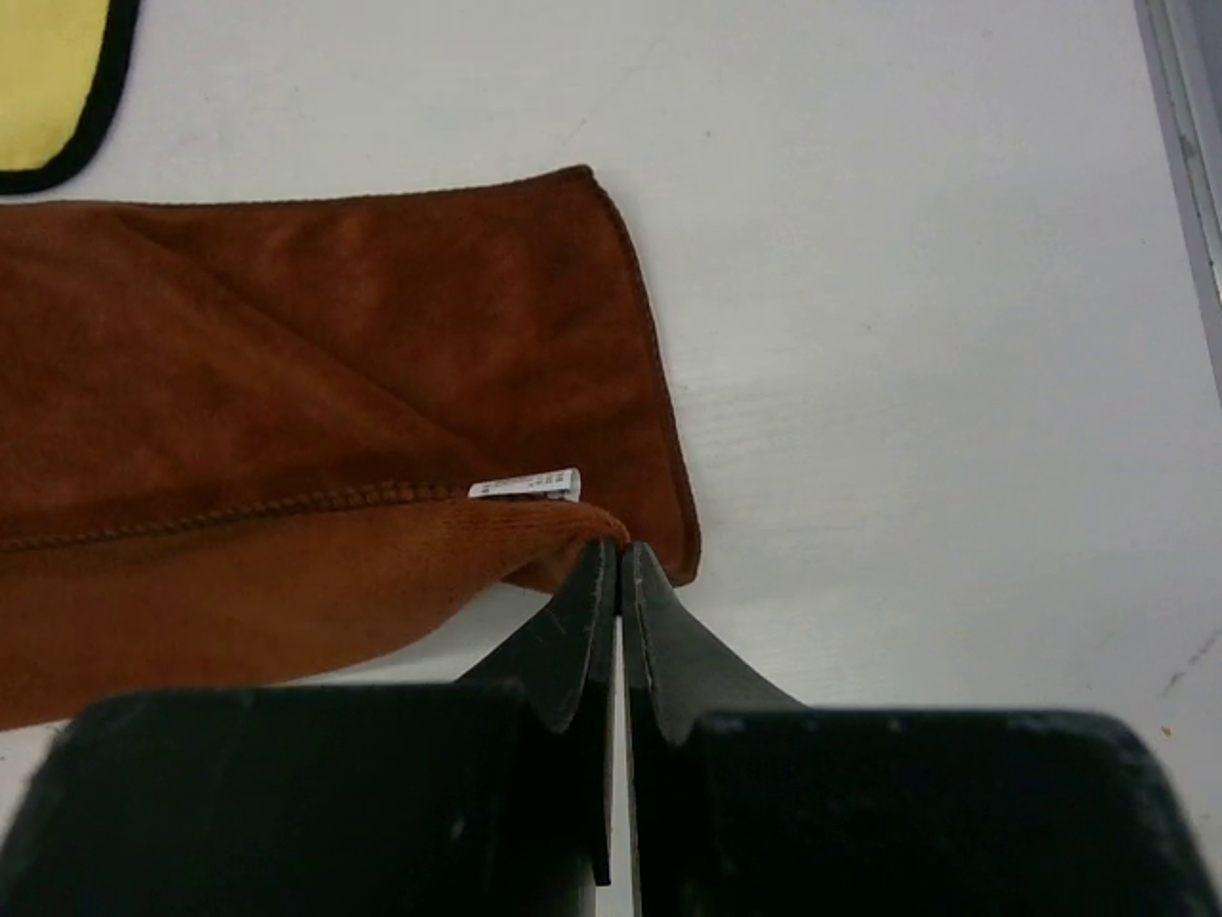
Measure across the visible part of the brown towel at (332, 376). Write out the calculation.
True size ≈ 17.3 cm
Endpoints: (321, 200), (351, 662)
Size in the image = sqrt((351 - 321)^2 + (662 - 200)^2) = 463 px
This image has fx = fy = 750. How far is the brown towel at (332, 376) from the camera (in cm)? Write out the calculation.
Depth = focal length * true size / size in the image = 750 * 17.3 / 463 = 28.0 cm
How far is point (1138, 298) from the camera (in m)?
0.288
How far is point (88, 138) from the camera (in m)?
0.286
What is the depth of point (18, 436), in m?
0.274
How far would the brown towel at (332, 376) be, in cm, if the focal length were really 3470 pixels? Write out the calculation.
Depth = focal length * true size / size in the image = 3470 * 17.3 / 463 = 129.7 cm
